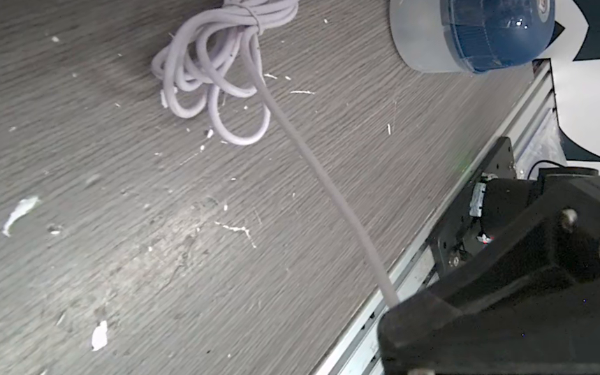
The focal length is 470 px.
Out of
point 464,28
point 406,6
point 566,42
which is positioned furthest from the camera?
point 566,42

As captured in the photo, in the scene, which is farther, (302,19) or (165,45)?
(302,19)

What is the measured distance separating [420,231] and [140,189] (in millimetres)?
252

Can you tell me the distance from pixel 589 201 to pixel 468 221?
1.155 feet

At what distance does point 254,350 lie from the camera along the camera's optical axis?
0.949ft

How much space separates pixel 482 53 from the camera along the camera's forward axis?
0.322 metres

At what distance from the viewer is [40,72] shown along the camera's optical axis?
0.680ft

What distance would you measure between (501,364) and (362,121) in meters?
0.262

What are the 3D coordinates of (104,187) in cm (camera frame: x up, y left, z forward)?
(0.1, 8.1, 22.7)

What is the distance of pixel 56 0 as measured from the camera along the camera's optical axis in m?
0.209

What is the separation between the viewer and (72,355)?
22.3 cm

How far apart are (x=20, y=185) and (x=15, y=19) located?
0.059 meters

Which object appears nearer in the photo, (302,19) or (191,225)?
(191,225)

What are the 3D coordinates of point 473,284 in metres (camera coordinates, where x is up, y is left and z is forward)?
(-0.025, -0.049, 0.124)

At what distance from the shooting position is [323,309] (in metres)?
0.328

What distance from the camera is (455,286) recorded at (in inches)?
4.88

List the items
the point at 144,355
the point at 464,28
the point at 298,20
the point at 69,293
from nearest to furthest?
1. the point at 69,293
2. the point at 144,355
3. the point at 298,20
4. the point at 464,28

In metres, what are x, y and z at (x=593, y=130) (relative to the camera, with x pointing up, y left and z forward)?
(0.083, -0.460, 0.655)

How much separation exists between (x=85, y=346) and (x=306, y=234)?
0.435 ft

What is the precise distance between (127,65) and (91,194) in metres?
0.055

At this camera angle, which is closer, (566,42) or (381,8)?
(381,8)

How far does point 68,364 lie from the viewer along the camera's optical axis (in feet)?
0.729

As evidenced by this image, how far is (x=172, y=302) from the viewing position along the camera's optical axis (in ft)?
0.826
